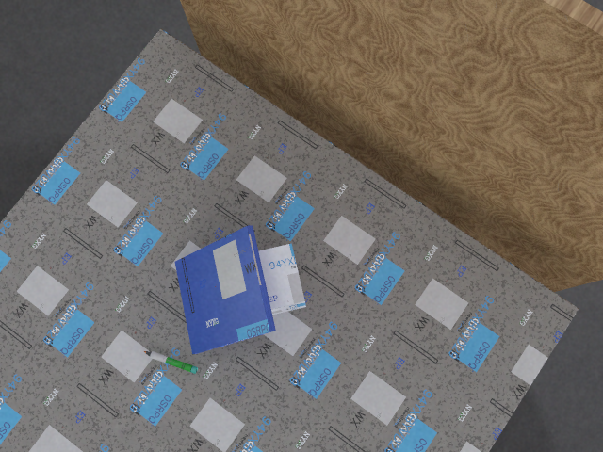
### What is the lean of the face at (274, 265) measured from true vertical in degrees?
90

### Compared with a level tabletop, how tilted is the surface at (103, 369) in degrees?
0

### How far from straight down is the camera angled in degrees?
12

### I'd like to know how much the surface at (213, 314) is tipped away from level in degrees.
45

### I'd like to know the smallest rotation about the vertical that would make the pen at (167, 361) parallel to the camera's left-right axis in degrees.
19

